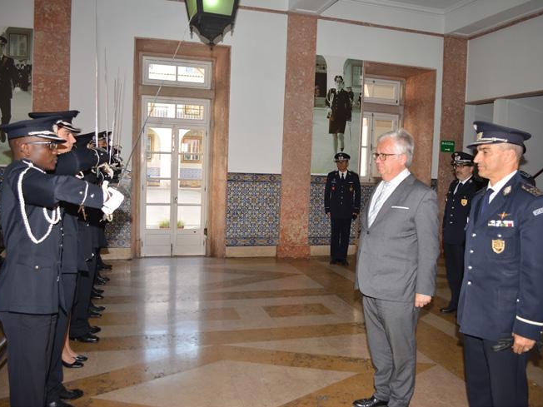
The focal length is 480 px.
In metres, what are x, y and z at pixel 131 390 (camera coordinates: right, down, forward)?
(-0.92, 1.23, 3.18)

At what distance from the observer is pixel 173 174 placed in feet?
26.3

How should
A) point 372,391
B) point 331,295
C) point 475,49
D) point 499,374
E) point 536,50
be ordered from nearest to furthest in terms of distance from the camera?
point 499,374, point 372,391, point 331,295, point 536,50, point 475,49

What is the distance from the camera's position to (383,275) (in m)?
2.74

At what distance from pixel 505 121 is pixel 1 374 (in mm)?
7971

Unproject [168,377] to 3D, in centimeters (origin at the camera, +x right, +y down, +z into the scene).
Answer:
(-72, 122, 339)

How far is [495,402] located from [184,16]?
6.87m

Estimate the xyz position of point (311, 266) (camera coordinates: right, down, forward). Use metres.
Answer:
(0.61, 0.97, 7.35)

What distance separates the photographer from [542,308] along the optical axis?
201 centimetres

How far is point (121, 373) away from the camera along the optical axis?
344cm

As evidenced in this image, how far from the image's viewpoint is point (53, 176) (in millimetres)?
2201

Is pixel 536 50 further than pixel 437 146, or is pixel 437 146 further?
pixel 437 146

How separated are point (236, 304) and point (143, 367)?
70.7 inches

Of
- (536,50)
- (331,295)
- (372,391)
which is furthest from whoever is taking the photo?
(536,50)

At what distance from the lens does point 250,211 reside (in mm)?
7912

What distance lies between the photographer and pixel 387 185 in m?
2.91

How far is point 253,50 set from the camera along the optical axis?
773 centimetres

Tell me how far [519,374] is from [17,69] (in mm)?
7155

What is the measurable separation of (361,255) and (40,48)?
6.06 meters

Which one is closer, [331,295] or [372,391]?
[372,391]

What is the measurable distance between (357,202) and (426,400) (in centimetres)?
469

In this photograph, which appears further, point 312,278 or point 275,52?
point 275,52

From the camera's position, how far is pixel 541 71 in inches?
286
